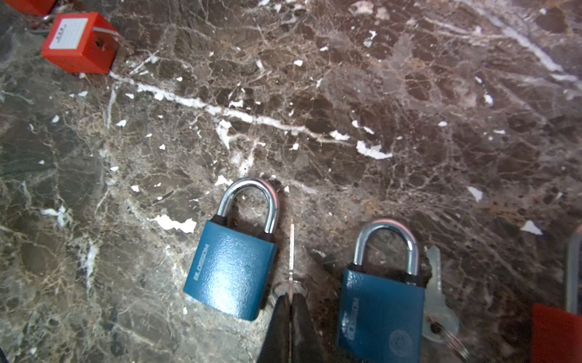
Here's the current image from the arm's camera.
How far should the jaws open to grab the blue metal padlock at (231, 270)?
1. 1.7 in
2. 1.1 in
1

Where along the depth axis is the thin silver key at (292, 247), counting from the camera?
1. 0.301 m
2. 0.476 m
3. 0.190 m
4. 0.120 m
4

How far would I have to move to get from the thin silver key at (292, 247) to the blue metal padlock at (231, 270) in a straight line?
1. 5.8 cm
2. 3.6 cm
2

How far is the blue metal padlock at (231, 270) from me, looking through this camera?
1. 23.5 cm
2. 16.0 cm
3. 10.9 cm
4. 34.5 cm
3

